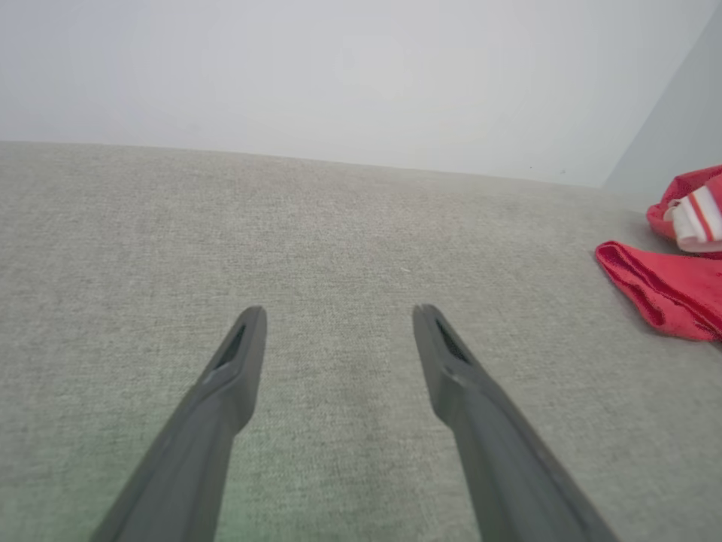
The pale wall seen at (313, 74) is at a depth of 401 millimeters.
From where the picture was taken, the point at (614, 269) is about 243 millimeters away.
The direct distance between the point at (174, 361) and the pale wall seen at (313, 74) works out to 365 millimeters.
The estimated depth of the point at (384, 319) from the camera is 174 millimeters.
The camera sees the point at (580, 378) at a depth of 173 millimeters.
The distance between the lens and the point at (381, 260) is 209 millimeters.
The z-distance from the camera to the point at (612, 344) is 194 millimeters.
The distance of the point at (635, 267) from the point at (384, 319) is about 179 millimeters.
